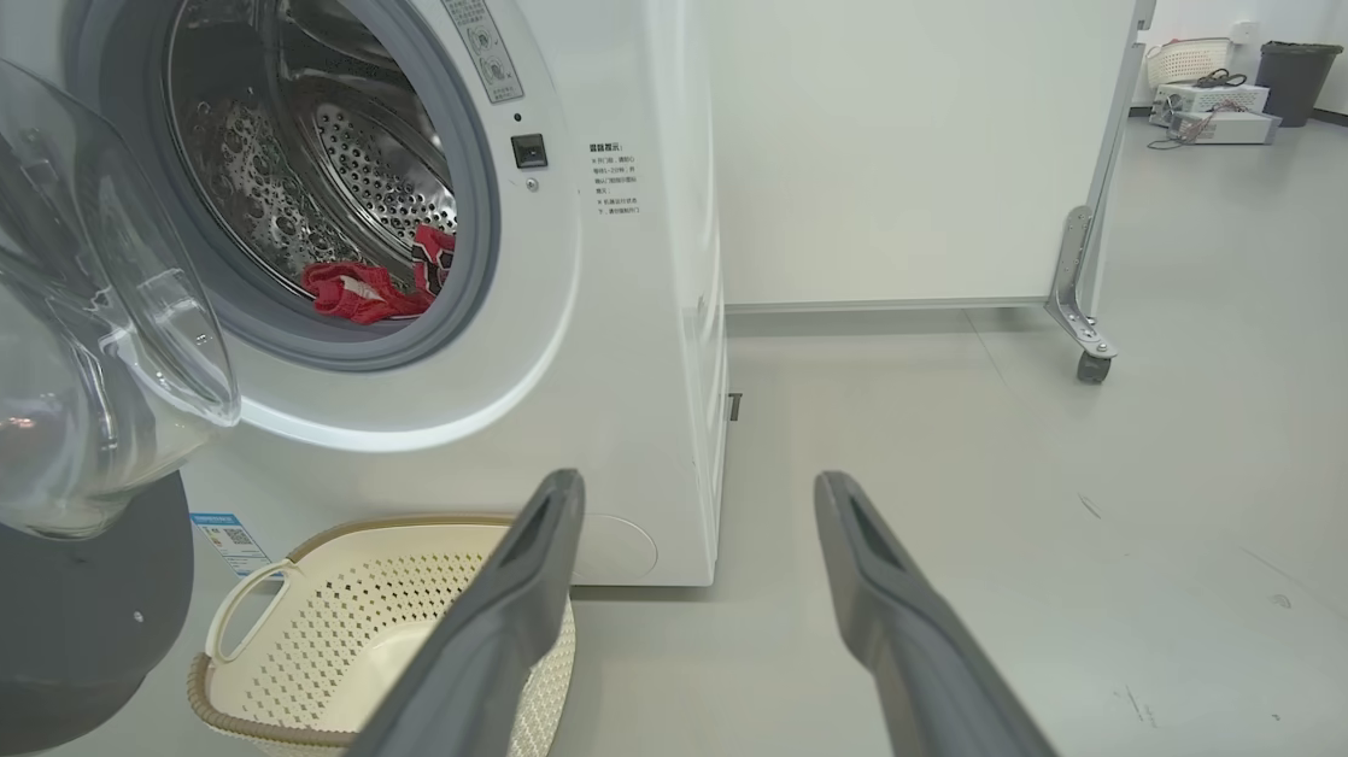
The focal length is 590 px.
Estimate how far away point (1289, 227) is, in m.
1.377
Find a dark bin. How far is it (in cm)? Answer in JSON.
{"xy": [1295, 62], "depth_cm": 214.8}
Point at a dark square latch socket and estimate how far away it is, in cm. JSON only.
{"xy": [528, 142], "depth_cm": 39.4}
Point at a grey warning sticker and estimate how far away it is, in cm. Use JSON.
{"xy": [491, 76], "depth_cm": 37.1}
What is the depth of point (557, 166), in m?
0.400
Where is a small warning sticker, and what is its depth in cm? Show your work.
Position in the image: (218, 526)
Endpoints: (210, 513), (256, 569)
Size in pixels = sqrt((256 - 210)^2 + (569 - 513)^2) = 72 px
True size ≈ 8.4 cm
Depth = focal length * true size / size in pixels = 590 * 8.4 / 72 = 68.8 cm
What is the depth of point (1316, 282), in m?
1.124
